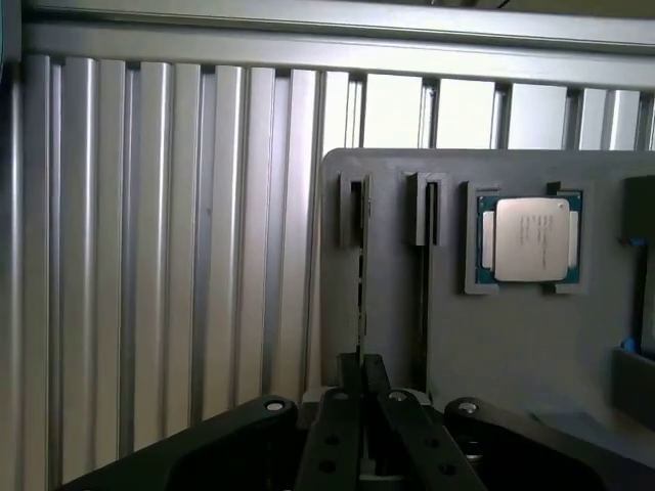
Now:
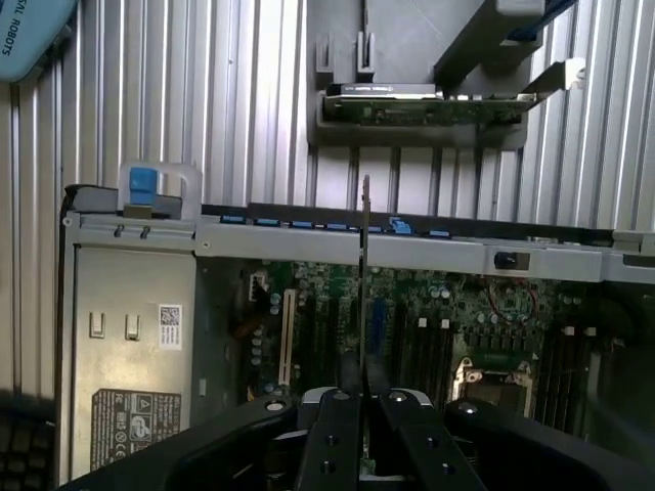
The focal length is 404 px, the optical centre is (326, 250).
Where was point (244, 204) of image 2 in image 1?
out of view
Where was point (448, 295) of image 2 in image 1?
out of view
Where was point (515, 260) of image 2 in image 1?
out of view
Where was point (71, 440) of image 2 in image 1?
out of view
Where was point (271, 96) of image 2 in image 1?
hidden
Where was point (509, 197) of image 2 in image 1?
out of view
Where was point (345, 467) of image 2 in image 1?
on the gripper
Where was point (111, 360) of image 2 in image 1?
out of view
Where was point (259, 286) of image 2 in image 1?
out of view
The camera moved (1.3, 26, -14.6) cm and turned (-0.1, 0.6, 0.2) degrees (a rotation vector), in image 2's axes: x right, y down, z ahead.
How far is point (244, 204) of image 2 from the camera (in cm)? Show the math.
Same point in image 1: out of view, so can't triangulate
Depth by eye: about 37.9 cm
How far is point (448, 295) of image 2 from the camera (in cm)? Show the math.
Same point in image 1: out of view, so can't triangulate
Depth by eye: about 36.6 cm
